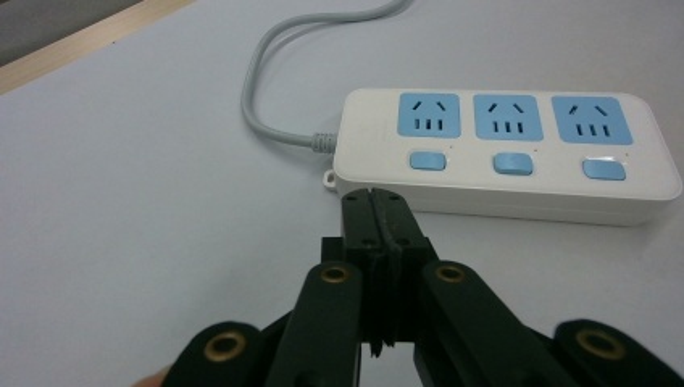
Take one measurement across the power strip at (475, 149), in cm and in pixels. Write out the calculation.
Physical size ≈ 17.0 cm
Edges: (337, 140), (673, 163)
Apparent size = √((673 - 337)² + (163 - 140)²) = 337 px
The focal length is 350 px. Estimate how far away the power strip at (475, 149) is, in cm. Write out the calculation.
Distance = focal length · physical size / apparent size = 350 · 17.0 / 337 = 17.7 cm
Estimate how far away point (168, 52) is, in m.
0.313
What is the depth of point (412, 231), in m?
0.089
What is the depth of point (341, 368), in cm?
5.1
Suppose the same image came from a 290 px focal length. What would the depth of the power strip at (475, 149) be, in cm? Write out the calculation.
Distance = focal length · physical size / apparent size = 290 · 17.0 / 337 = 14.6 cm
